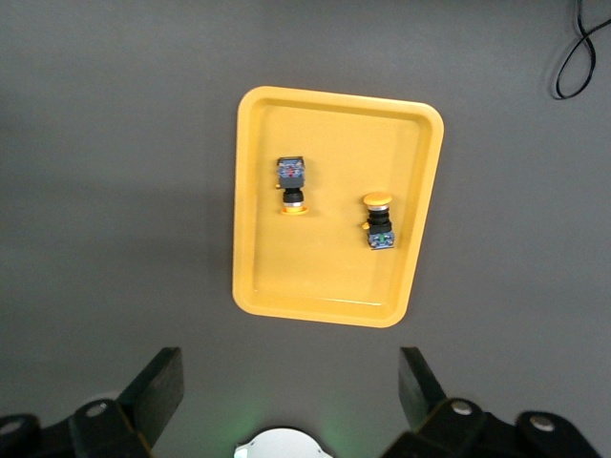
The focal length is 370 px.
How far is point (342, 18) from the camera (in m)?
0.458
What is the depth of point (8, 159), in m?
0.538
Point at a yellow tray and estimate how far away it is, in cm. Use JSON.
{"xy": [308, 266], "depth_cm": 57.2}
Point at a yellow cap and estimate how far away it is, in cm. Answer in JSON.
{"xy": [376, 199], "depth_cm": 50.2}
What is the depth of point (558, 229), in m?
0.534
